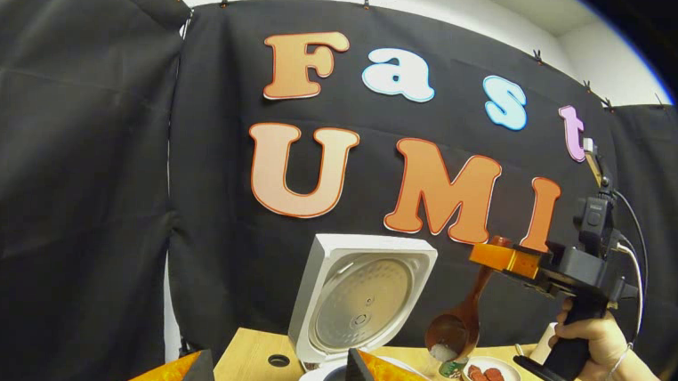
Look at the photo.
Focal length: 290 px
distance from the wooden spoon @ (x=458, y=322) to pixel (x=485, y=156)? No need to be exact.
71 centimeters

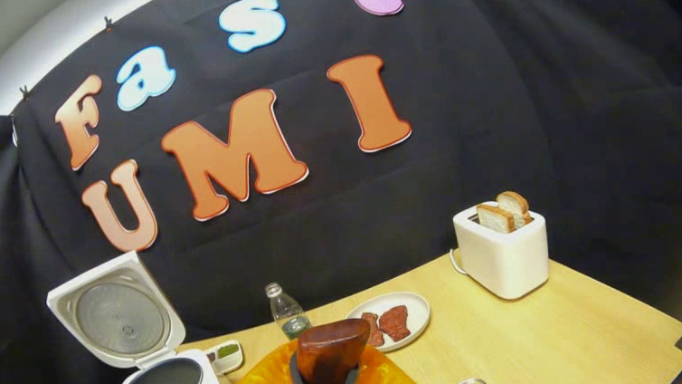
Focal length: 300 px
distance from the plate @ (x=420, y=320) to the toaster @ (x=502, y=252)? No need to be exact.
23 centimeters

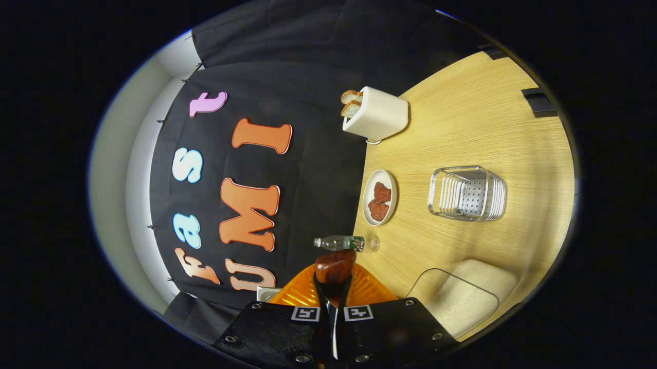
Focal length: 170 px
distance from the chopstick holder @ (x=467, y=193) to the wooden spoon @ (x=335, y=268)? No need to be exact.
27 centimeters

